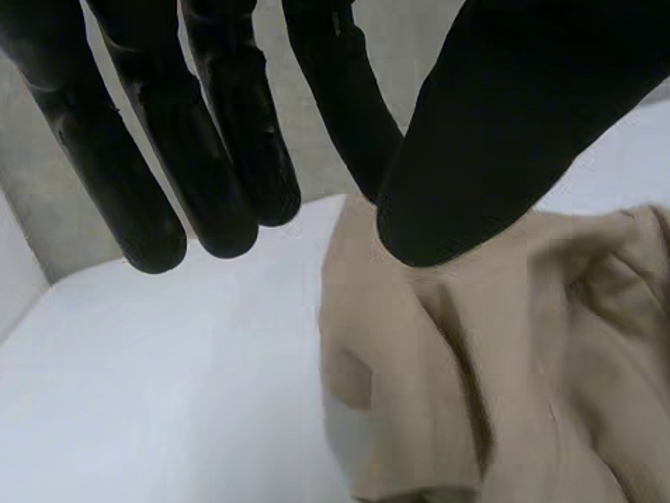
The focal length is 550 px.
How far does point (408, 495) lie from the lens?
25.4 cm

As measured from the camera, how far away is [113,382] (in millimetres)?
428

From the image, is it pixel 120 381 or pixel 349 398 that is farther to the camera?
pixel 120 381

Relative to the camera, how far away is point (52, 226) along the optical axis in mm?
739

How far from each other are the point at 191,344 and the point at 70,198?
1.291 ft

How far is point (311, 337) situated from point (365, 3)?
471 mm

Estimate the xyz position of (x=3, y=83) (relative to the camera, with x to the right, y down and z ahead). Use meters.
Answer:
(-0.416, -0.211, 0.669)

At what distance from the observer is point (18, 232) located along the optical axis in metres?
0.71

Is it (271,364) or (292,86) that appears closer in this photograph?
(271,364)

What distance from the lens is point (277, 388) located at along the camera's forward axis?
0.36m

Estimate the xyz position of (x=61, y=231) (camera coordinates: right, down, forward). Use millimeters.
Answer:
(-380, -28, 743)

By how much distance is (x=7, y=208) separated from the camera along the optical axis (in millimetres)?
706

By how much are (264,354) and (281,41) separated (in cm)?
44.7

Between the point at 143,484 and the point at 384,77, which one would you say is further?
the point at 384,77

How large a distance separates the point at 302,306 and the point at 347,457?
19.2 cm

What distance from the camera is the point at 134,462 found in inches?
12.91

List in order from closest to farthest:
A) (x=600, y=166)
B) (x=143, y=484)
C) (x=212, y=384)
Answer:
1. (x=143, y=484)
2. (x=212, y=384)
3. (x=600, y=166)

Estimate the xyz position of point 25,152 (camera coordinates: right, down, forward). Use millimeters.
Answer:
(-406, -130, 702)

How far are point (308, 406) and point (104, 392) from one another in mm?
181

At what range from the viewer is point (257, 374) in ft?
1.27

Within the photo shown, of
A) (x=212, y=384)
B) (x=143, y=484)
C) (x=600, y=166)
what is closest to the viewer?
(x=143, y=484)

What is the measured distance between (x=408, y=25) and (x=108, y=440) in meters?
0.60

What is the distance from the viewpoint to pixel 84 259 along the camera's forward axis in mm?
760
